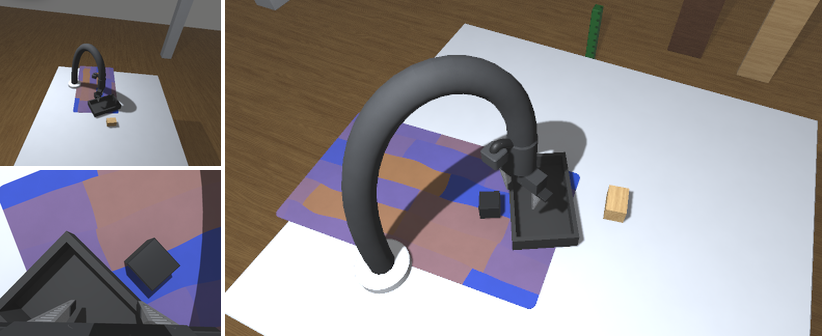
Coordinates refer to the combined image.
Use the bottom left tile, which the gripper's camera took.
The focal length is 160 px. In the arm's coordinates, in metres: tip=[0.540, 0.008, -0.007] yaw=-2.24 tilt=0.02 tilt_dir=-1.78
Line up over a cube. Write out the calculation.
Cube: pixel (151, 263)
Going straight down, the gripper lands at: (107, 292)
Gap right in the image ≈ 0.043 m
Gap up in the image ≈ 0.036 m
Image right, in the arm's axes = (cos(yaw), sin(yaw)) = (cos(-2.24), sin(-2.24)) = (-0.620, -0.784)
Image up, in the arm's axes = (-sin(yaw), cos(yaw)) = (0.784, -0.620)
Move = gap right × image right + gap up × image up = 0.043 × (-0.620, -0.784) + 0.036 × (0.784, -0.620) = (0.002, -0.056) m
New position = tip + move = (0.540, 0.008) + (0.002, -0.056) = (0.542, -0.048) m
Length of the move = √(0.002² + (-0.056)²) = 0.056 m
Lined up already (within 0.02 m)? 0.056 ≥ 0.02, so no
